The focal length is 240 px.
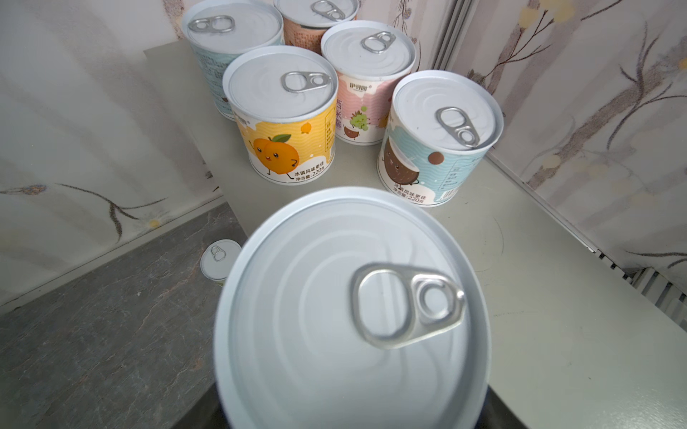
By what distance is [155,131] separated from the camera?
0.42 metres

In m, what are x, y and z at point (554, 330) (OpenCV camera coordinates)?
(0.136, 0.074, 0.160)

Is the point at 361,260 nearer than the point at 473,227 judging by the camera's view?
Yes

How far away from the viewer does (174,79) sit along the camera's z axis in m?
0.24

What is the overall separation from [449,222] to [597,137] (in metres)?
0.62

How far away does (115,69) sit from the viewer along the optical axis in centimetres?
33.9

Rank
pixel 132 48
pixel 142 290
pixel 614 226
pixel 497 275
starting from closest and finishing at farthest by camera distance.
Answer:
pixel 497 275
pixel 132 48
pixel 142 290
pixel 614 226

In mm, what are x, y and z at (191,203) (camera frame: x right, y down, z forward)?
(-383, -18, 574)

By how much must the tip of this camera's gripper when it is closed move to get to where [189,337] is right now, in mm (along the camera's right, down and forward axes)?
(-298, 166, 346)

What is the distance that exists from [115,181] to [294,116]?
0.49 meters

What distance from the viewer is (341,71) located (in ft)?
0.57

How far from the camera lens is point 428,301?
0.233 ft

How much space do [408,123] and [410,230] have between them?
0.316 feet

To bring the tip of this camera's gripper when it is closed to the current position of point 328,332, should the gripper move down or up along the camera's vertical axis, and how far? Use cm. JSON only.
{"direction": "up", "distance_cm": 2.0}

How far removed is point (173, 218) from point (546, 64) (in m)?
0.94

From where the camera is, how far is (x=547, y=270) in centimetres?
17.9

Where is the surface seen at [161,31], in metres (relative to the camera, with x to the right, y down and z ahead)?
(-0.273, -0.242, 0.344)

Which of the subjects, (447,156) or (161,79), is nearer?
(447,156)

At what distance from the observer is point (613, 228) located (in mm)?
598

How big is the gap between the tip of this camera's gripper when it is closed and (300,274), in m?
0.04

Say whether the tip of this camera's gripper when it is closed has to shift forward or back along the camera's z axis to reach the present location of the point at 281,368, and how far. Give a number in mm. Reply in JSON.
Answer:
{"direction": "back", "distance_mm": 35}

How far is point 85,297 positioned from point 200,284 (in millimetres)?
208

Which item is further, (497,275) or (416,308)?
(497,275)

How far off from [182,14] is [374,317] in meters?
0.47

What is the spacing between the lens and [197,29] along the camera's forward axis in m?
0.18

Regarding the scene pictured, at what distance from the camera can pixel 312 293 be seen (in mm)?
69

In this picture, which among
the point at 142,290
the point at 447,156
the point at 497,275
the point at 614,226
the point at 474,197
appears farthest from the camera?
the point at 614,226
